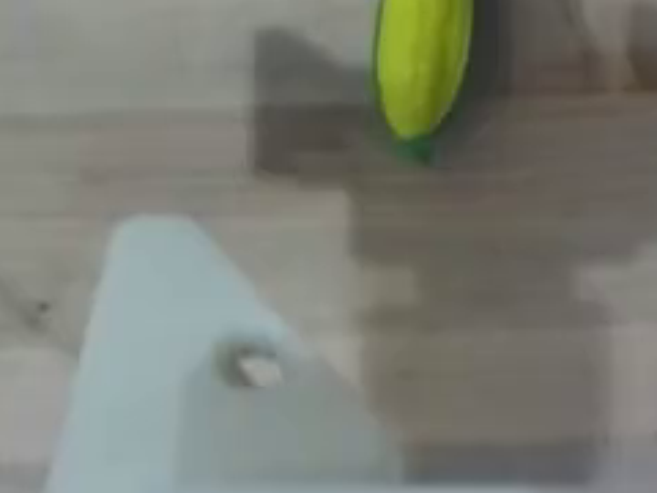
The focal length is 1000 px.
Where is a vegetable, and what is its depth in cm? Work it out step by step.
Position in the image: (428, 17)
Opposite edges: (376, 17), (471, 25)
Span in pixels = sqrt((471 - 376)^2 + (25 - 17)^2) = 95 px
Real span ≈ 3.5 cm
Depth = focal length * real span / span in pixels = 1000 * 3.5 / 95 = 36.8 cm
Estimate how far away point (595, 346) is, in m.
0.394
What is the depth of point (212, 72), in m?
0.387
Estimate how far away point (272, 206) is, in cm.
39.0
